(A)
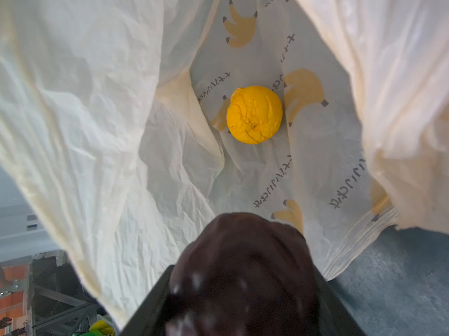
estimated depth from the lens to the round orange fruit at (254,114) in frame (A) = 241 millimetres
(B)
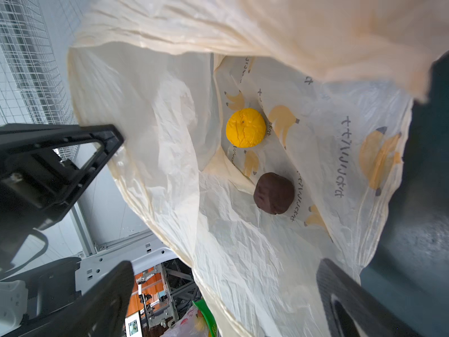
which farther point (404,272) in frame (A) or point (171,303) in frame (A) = point (404,272) in frame (A)
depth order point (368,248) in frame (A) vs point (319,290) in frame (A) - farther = point (368,248) in frame (A)
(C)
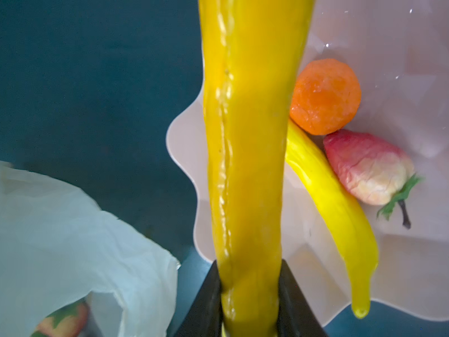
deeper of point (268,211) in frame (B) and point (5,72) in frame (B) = point (5,72) in frame (B)
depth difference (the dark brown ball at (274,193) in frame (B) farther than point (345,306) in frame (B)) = 217 millimetres
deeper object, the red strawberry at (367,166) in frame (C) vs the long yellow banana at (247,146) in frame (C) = the red strawberry
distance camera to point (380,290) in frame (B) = 217 millimetres
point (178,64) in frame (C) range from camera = 244 millimetres
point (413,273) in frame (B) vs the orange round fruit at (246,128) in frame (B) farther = the orange round fruit at (246,128) in frame (B)
